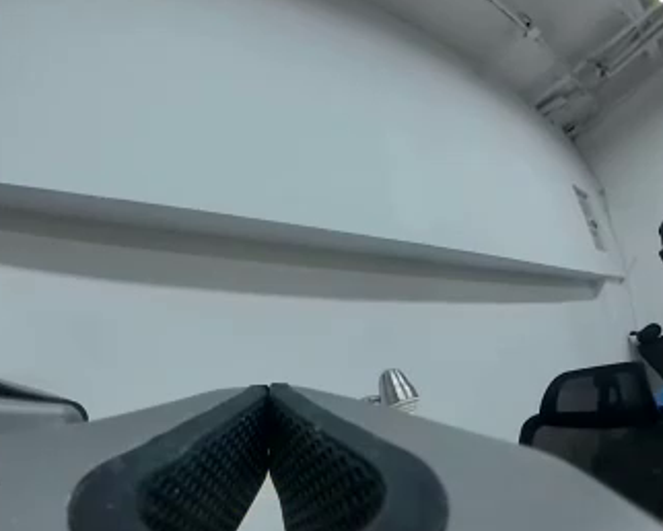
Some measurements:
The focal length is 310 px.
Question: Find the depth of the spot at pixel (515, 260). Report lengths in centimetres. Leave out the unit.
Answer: 139.7

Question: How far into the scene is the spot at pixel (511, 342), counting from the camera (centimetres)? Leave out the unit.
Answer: 144.8

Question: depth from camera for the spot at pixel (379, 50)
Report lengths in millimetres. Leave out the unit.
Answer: 1430

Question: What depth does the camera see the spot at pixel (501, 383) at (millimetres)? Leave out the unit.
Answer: 1323

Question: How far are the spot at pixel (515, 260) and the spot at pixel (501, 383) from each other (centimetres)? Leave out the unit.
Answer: 55.3

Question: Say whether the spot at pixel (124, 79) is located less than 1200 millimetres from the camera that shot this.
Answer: yes

